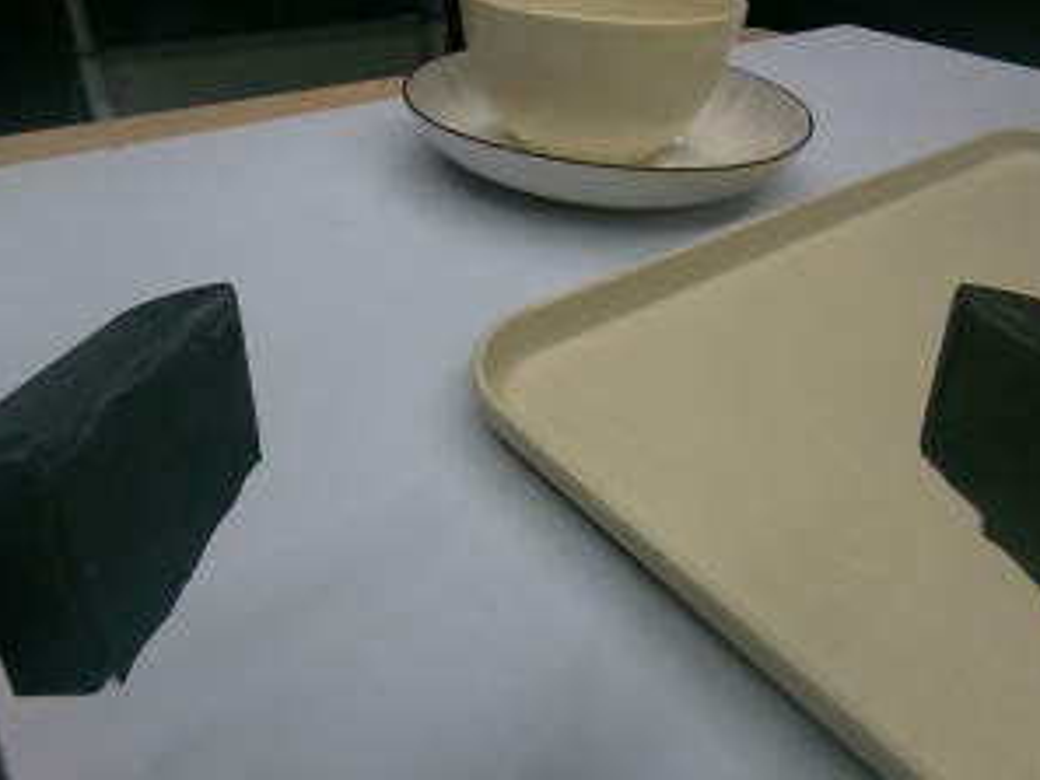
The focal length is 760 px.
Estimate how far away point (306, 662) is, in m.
0.14
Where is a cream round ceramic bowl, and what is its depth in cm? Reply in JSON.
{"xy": [597, 40], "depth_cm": 27.5}
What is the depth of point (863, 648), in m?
0.15
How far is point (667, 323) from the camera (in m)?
0.24
